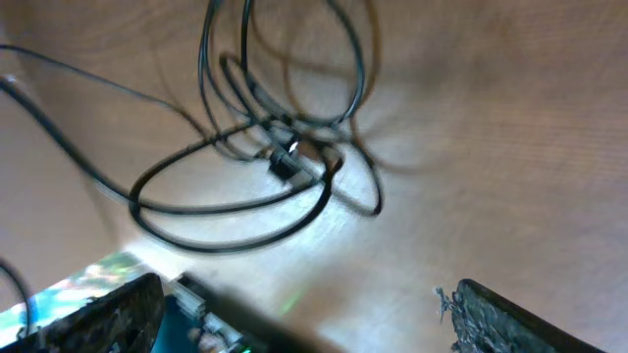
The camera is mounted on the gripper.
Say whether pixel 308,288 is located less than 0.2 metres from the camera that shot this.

No

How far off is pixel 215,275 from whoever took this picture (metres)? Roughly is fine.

0.42 metres

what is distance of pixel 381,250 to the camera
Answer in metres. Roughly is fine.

0.20 metres

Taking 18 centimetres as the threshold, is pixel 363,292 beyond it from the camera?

Yes

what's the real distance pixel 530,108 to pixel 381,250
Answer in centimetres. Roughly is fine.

12 centimetres

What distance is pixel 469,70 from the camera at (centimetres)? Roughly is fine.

13 centimetres

